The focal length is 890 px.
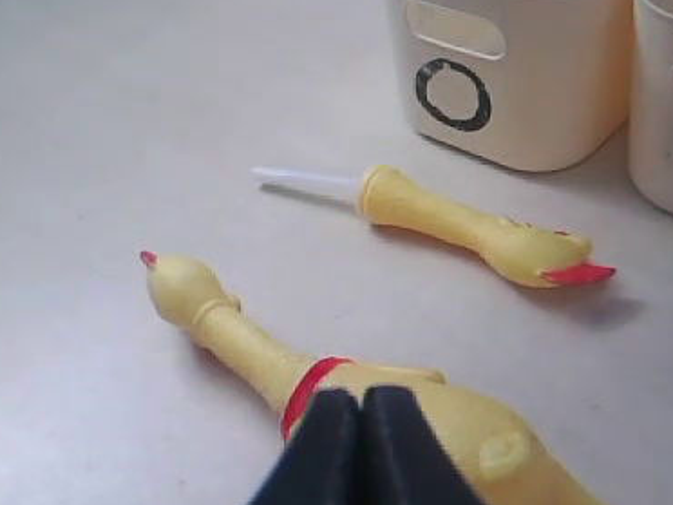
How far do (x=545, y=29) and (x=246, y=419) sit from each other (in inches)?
11.15

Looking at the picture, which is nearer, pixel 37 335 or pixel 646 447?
pixel 646 447

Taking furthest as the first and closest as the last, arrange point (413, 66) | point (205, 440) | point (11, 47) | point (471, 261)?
1. point (11, 47)
2. point (413, 66)
3. point (471, 261)
4. point (205, 440)

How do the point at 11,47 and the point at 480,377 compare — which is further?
the point at 11,47

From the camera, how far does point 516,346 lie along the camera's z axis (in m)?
0.502

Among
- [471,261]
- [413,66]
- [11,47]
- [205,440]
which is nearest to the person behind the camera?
[205,440]

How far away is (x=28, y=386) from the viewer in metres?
0.530

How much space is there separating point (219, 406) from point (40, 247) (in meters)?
0.208

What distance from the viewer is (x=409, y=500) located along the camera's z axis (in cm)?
8.7

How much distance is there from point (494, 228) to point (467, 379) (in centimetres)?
9.7

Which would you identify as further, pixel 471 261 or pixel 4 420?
pixel 471 261

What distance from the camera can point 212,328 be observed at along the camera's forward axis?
49.6 centimetres

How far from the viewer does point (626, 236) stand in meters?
0.556

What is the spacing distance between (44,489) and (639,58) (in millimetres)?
404

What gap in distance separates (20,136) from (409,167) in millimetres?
328

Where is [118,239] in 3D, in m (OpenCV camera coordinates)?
(-0.150, -0.009, 0.620)

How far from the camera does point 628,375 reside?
0.477 meters

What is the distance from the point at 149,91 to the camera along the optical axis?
2.508 feet

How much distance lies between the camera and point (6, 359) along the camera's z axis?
54.9 centimetres

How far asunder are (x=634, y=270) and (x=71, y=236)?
377 millimetres

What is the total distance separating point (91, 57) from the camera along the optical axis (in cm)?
82.5

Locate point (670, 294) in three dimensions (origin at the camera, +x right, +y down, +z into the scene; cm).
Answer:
(19.3, 2.4, 51.4)

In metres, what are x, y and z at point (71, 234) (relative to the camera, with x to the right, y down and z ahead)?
(-0.185, -0.013, 0.630)
